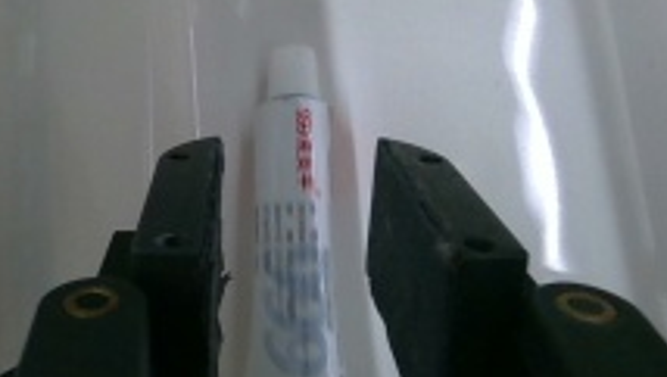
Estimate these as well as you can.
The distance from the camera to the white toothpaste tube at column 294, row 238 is 178 millimetres.
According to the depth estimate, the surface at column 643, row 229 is 206 millimetres from the camera.
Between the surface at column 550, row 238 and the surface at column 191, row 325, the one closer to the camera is the surface at column 191, row 325.
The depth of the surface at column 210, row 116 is 207 millimetres.
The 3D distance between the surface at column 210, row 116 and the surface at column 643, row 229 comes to 128 millimetres.
